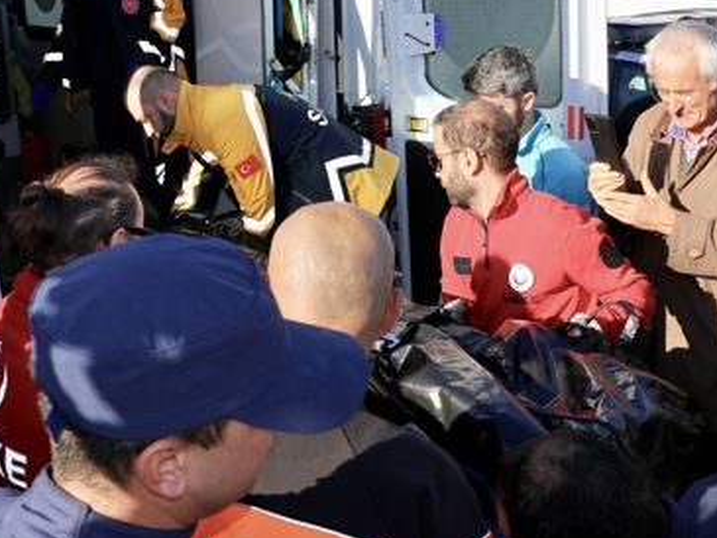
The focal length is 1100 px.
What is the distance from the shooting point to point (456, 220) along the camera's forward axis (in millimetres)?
3292

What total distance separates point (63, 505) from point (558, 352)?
1.45 m

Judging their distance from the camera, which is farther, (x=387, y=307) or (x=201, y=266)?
(x=387, y=307)

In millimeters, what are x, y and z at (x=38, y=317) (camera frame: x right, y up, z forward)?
(-368, -55, 1248)

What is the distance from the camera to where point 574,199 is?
153 inches

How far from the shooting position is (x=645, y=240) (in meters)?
3.53

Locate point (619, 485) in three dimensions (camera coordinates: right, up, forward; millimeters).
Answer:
(411, -342, 1746)

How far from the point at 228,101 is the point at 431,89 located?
86cm

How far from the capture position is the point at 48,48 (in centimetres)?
678

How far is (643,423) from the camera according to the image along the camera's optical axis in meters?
2.30

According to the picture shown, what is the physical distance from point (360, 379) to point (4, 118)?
5.57m

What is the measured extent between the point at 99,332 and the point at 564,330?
5.60 ft

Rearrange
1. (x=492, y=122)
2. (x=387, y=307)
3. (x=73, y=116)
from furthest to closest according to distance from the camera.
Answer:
1. (x=73, y=116)
2. (x=492, y=122)
3. (x=387, y=307)

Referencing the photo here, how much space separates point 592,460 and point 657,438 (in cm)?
60

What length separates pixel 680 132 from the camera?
338 cm

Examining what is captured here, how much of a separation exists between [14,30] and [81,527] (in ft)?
20.4

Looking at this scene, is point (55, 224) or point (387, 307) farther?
point (55, 224)

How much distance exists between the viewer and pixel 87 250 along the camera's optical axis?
7.98 feet

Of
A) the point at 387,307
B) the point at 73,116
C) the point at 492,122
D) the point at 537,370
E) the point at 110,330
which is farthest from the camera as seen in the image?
the point at 73,116

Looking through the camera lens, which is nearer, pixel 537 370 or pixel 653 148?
pixel 537 370

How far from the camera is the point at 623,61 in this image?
6403mm

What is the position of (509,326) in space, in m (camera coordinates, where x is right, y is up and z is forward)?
(0.40, -0.15, 2.90)

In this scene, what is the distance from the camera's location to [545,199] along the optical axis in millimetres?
3119
